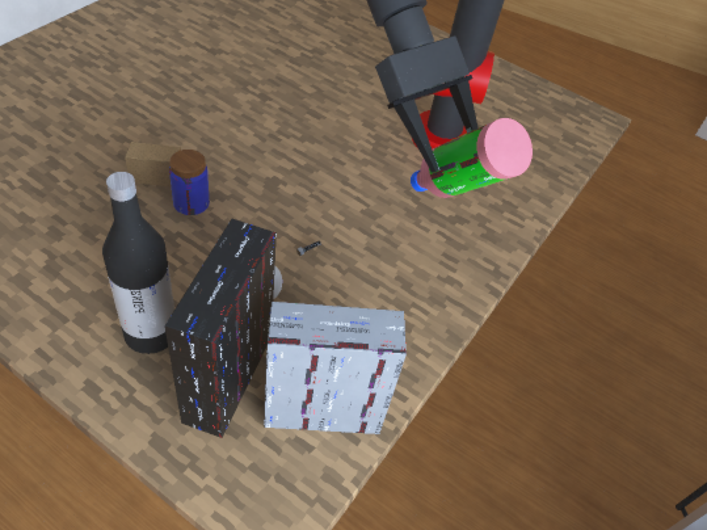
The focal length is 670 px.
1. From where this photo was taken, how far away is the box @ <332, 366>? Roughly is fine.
Approximately 31 inches
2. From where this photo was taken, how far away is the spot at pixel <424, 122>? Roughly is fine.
Approximately 52 inches
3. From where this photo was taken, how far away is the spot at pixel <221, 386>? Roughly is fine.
Approximately 31 inches
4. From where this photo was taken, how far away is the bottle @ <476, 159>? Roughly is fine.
Approximately 31 inches
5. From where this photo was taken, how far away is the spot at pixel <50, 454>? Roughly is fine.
Approximately 62 inches
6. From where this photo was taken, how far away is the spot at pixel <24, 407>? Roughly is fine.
Approximately 64 inches
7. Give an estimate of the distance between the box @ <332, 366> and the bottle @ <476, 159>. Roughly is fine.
Approximately 12 inches
